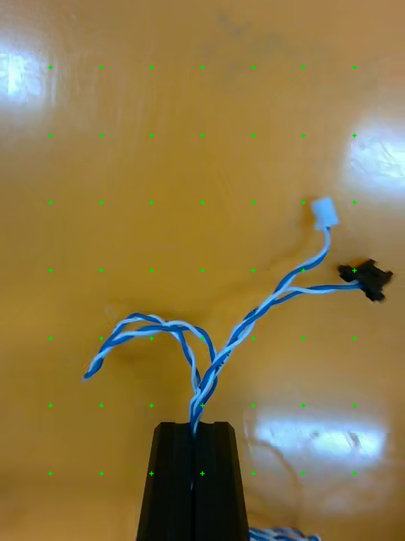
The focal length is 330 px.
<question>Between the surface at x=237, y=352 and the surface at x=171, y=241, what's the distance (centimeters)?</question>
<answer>4.5 cm.</answer>
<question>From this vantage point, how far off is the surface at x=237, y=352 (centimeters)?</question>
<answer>11.5 cm.</answer>
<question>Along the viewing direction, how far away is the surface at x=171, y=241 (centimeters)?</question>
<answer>10.3 cm.</answer>
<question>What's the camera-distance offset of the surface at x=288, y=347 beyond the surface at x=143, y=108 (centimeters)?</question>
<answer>2.2 cm.</answer>
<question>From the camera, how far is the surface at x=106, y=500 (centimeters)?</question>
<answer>13.3 cm.</answer>
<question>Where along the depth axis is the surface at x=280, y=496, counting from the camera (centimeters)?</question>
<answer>13.5 cm.</answer>
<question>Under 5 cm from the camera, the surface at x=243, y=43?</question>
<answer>No.</answer>
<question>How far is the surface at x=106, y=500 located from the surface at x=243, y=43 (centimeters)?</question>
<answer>16.8 cm.</answer>
